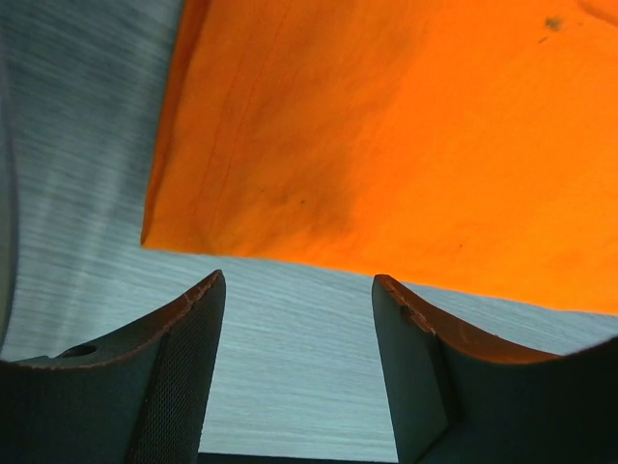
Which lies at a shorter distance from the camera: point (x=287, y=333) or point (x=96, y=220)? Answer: It's point (x=96, y=220).
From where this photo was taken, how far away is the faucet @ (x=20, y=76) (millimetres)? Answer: I don't see a faucet.
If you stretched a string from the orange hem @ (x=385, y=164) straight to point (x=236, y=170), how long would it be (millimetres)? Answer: They're about 60 millimeters apart.
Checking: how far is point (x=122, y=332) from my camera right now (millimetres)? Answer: Somewhere near 89 millimeters.
